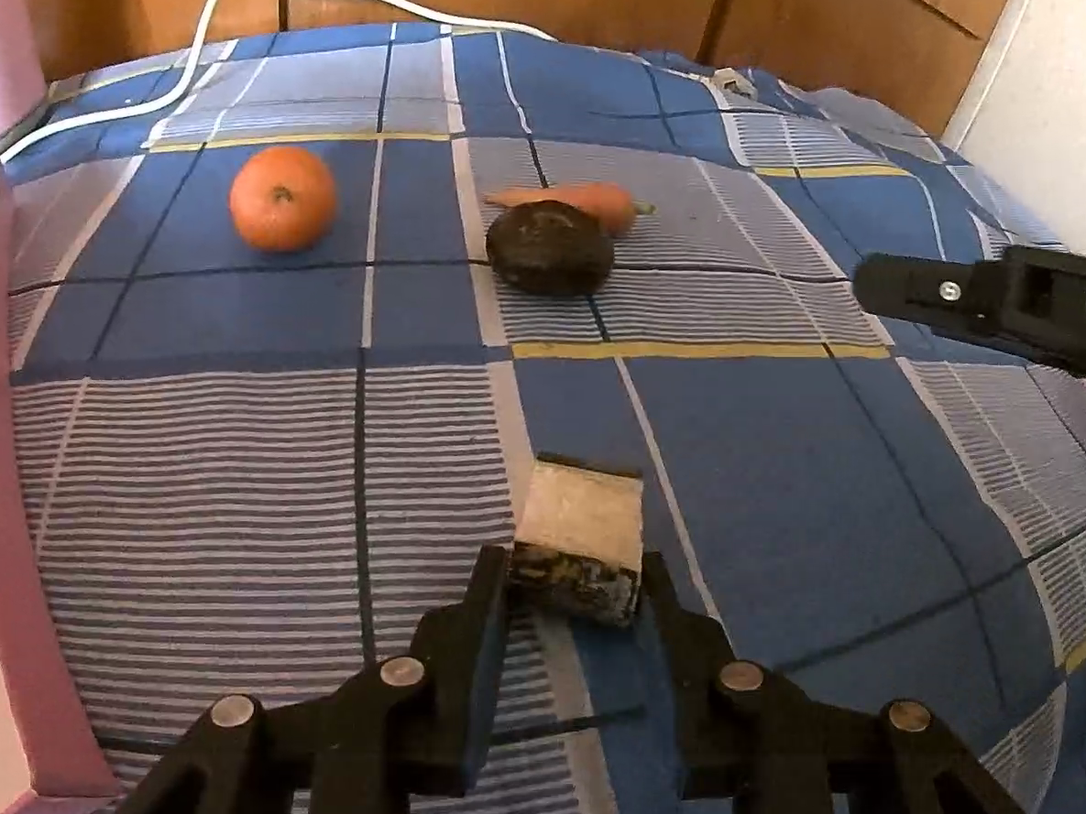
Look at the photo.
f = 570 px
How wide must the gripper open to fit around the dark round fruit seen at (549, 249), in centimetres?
4.3

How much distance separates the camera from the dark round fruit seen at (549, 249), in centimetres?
18.1

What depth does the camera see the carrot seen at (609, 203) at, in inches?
8.5

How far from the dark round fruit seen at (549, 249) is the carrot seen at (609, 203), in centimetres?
5.3

